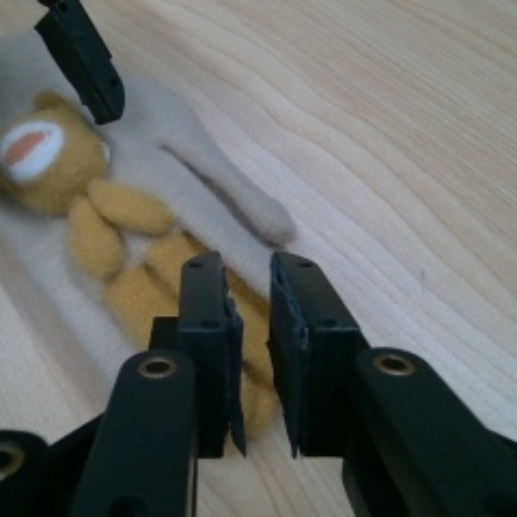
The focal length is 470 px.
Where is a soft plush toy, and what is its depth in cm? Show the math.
Pixel: (134, 192)
Endpoints: (52, 301), (216, 148)
Apparent size = √((216 - 52)² + (301 - 148)²) = 224 px
Real size ≈ 8.4 cm
Distance = focal length × real size / apparent size = 470 × 8.4 / 224 = 17.6 cm
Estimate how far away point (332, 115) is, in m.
0.223
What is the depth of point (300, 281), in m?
0.091
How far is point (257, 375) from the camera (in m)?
0.143
